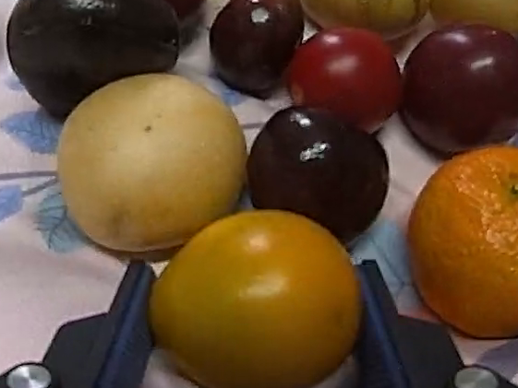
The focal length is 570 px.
If the photo were mistakenly rotated 180 degrees and then flipped left-to-right, which side of centre would the big orange seen at (500, 241) be on, left or right?
Options: left | right
Answer: right
Sweeping the yellow-orange fruit seen at (256, 305) closer to the big orange seen at (500, 241): fingers go on which side of the yellow-orange fruit seen at (256, 305), left or right, in the camera view?
Options: right | left
Answer: left
